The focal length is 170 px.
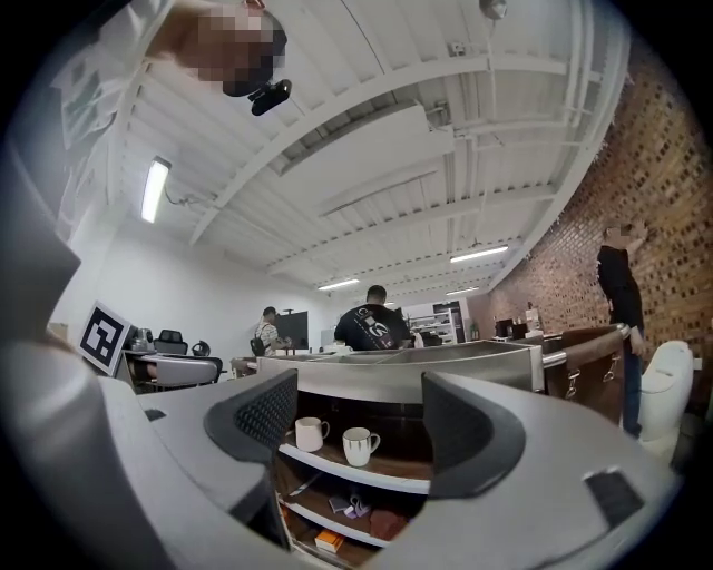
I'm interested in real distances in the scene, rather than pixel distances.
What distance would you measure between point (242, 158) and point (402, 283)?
15.354ft

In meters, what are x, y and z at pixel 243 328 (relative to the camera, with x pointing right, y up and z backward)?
(-2.499, -0.923, -3.156)

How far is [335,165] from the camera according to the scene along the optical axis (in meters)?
1.346

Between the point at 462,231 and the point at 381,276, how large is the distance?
2396 mm

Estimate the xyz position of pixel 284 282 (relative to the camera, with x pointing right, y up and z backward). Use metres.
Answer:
(-2.041, 0.111, -4.376)

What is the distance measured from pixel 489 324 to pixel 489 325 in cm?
3.4

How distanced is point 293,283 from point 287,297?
1.577 feet

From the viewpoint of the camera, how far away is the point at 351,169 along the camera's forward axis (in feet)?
4.591

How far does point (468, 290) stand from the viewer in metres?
4.426

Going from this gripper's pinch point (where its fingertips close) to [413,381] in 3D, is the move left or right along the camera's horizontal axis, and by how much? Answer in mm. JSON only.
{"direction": "right", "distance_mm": 107}

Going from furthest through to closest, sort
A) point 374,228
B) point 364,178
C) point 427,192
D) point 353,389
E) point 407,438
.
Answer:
point 374,228, point 427,192, point 364,178, point 407,438, point 353,389

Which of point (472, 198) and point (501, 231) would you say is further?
point (501, 231)

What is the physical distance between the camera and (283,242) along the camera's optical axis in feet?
9.807

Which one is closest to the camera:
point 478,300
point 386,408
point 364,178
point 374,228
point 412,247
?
point 386,408

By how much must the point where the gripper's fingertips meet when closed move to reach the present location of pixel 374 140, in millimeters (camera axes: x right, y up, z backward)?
(136, 1256, -1024)

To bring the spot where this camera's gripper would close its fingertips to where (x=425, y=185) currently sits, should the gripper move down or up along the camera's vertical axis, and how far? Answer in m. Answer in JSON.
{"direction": "up", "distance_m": 1.403}

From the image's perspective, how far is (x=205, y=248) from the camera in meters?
2.641

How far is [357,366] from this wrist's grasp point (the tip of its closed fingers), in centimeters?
25.6

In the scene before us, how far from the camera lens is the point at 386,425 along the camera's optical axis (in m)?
0.605

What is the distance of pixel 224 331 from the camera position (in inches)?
109.84

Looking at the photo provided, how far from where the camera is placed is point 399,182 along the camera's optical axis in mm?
1584

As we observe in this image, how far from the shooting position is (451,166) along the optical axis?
64.96 inches

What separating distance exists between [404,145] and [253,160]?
151.5cm

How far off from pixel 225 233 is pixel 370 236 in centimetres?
260.0

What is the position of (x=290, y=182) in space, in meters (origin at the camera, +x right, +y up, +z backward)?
(-0.696, 1.054, -1.469)

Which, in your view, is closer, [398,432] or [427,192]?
[398,432]

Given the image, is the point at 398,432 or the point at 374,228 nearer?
the point at 398,432
